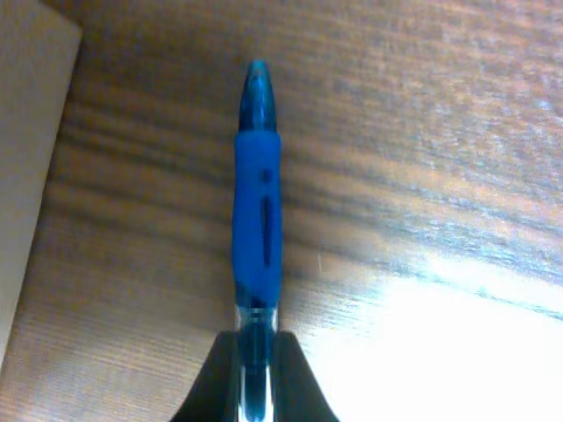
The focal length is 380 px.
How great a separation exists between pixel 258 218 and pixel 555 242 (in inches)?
2.91

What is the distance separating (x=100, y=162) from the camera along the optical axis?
0.321ft

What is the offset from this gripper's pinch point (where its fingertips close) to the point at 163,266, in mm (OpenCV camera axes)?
(-26, -19, 7)

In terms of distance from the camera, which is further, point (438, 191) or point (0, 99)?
point (438, 191)

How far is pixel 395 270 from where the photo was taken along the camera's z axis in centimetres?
10.0

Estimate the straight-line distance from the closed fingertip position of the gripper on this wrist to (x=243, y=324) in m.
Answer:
0.009

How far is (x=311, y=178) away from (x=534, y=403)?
84 mm

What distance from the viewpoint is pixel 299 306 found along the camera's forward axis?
102 mm

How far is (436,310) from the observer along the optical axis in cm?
10.1

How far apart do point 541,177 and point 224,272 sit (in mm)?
82

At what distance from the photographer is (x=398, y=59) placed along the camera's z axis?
93 mm

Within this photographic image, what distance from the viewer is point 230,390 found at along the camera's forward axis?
2.69 inches

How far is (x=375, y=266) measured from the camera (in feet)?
0.328

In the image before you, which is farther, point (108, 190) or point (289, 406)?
point (108, 190)

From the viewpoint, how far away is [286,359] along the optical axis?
0.253 feet

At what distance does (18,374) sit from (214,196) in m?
0.080

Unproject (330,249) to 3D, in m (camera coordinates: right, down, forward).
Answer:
(0.012, 0.010, 0.100)

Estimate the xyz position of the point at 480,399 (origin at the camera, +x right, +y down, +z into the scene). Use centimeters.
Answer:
(5.3, 5.0, 10.4)

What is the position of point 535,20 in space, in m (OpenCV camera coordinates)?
(0.059, -0.044, 0.091)

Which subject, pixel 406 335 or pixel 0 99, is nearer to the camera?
pixel 0 99

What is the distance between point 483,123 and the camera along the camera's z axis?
9.5cm

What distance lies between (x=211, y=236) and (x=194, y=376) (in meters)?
0.041

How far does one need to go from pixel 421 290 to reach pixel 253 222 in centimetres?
4.7

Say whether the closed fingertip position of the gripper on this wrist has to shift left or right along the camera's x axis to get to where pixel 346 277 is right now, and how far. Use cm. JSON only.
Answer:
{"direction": "right", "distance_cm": 2.3}
